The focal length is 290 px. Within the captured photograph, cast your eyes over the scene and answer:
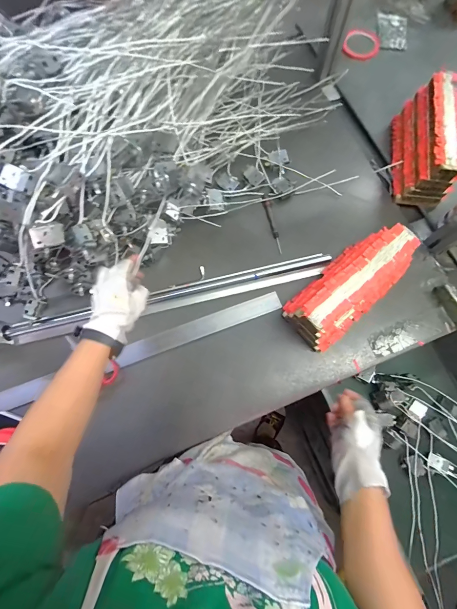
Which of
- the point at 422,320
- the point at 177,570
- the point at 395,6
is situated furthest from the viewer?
the point at 395,6

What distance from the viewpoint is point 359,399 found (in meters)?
0.479

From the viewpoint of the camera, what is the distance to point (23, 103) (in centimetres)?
42.4

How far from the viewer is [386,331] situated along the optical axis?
58.9 cm

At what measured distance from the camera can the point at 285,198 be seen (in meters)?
0.671

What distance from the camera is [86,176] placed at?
1.467 ft

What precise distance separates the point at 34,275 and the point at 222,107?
55.4 cm

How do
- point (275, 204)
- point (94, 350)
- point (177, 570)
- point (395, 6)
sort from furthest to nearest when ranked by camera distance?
point (395, 6) → point (275, 204) → point (94, 350) → point (177, 570)

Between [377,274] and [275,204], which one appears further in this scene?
[275,204]

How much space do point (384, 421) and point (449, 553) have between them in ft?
0.870

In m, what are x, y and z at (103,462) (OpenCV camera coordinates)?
(-0.214, 0.271, 0.504)

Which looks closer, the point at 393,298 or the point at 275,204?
the point at 393,298

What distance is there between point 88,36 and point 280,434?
4.375 ft

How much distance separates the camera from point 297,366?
0.572 m

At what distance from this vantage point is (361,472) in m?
0.390

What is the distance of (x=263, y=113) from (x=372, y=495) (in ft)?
2.507

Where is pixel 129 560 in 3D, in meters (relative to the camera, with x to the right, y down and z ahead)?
(-0.075, 0.194, 0.223)

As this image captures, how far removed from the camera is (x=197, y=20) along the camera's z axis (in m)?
0.500

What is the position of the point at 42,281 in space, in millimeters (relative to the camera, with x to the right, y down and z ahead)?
(-364, -45, 579)

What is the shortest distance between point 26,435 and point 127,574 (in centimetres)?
21.8

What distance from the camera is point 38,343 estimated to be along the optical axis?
591 millimetres

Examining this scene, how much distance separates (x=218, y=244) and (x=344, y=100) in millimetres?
523

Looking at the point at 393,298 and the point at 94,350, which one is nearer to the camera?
the point at 94,350
